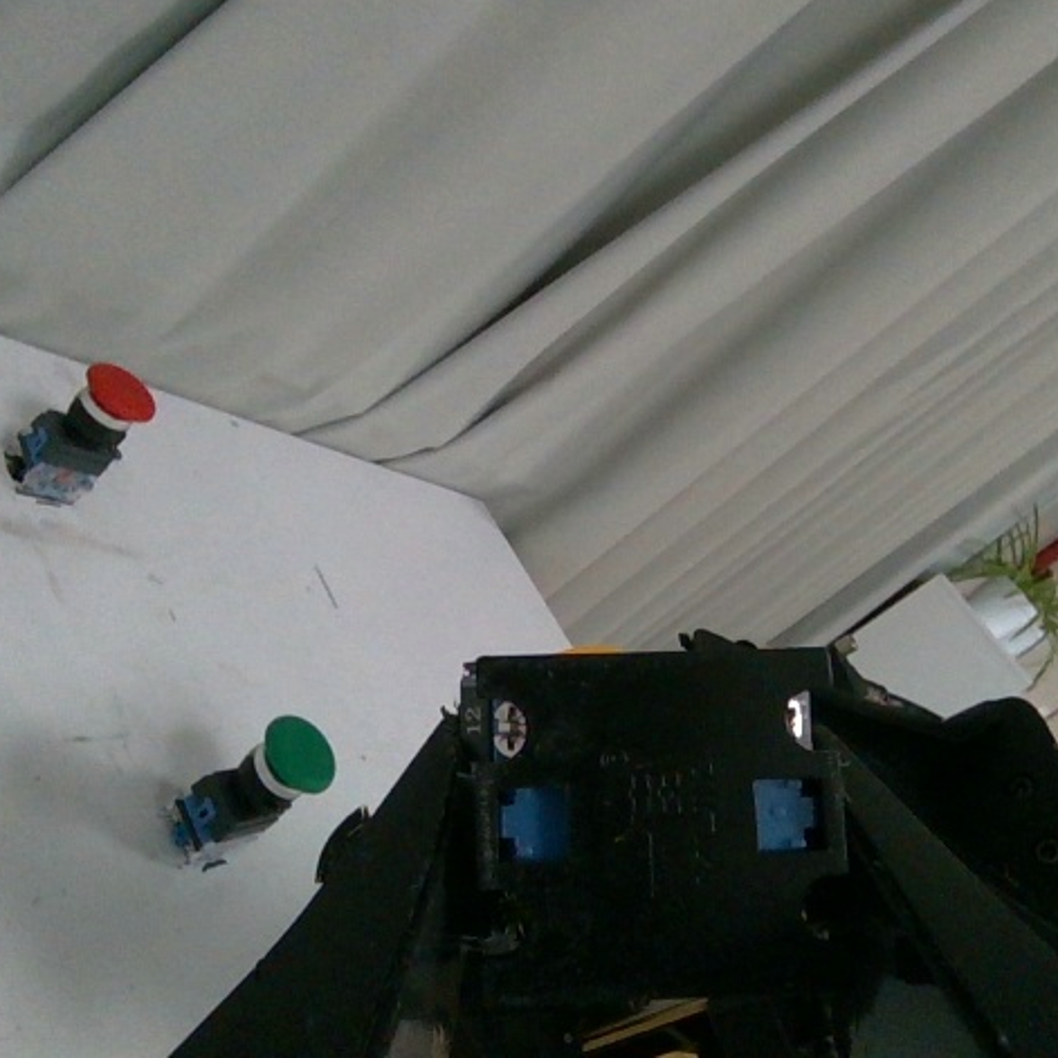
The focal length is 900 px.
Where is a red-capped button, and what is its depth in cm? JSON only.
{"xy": [117, 389], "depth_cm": 46.3}
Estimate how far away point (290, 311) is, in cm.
62.0
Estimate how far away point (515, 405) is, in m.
0.85
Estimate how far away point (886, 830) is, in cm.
7.9
